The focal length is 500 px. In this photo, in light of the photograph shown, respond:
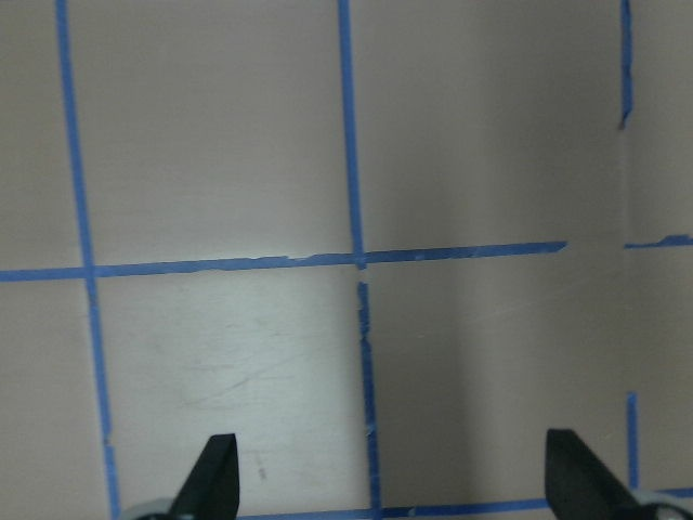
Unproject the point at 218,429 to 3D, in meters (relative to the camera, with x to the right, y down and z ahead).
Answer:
(-0.120, 0.153, 0.460)

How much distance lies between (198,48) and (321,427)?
353mm

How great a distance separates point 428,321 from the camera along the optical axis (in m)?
0.45

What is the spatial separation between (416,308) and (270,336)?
13.4 cm

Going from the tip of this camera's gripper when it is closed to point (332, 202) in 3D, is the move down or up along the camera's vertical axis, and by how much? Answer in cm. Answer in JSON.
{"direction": "up", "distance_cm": 11.1}

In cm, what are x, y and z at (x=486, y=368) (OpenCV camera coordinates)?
(12.5, 9.8, 45.9)

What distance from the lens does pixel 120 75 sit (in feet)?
1.42

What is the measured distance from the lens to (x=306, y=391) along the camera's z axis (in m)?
0.46

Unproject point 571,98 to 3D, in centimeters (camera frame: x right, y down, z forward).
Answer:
(19.4, -14.4, 44.0)

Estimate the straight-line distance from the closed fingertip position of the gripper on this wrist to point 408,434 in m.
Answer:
0.32

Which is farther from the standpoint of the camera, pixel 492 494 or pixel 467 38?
pixel 492 494

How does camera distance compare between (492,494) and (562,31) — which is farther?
(492,494)

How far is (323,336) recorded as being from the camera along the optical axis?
1.490 ft

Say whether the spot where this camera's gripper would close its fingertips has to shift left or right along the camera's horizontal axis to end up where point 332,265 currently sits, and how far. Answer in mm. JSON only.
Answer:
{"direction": "left", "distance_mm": 27}

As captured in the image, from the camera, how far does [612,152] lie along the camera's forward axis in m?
0.45

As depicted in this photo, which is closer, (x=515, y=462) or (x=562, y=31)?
(x=562, y=31)

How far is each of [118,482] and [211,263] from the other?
22.2 centimetres

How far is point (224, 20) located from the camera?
0.43 meters

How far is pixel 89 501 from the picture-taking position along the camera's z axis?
464 millimetres

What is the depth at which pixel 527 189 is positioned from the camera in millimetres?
446

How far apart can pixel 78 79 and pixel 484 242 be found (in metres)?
0.38

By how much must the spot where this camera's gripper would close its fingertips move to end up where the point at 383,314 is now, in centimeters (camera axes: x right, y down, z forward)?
(1.9, -1.0, 29.3)

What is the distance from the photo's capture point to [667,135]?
444 mm

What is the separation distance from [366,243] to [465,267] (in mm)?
91

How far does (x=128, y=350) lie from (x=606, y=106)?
0.48m
